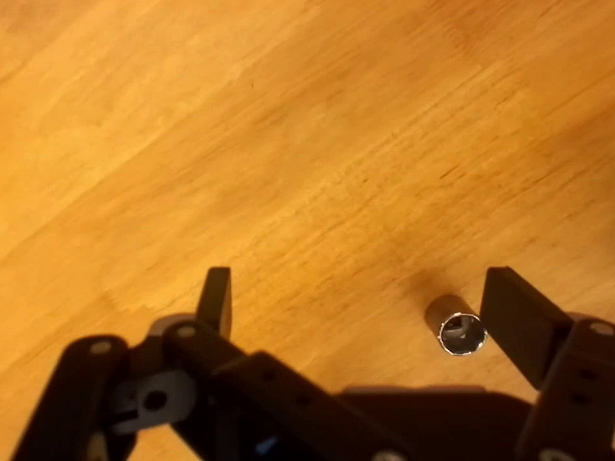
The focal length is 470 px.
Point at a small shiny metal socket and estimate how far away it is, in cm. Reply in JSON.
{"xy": [455, 326], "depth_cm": 27.6}
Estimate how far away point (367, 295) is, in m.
0.289
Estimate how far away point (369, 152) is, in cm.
27.0
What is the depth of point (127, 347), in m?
0.107
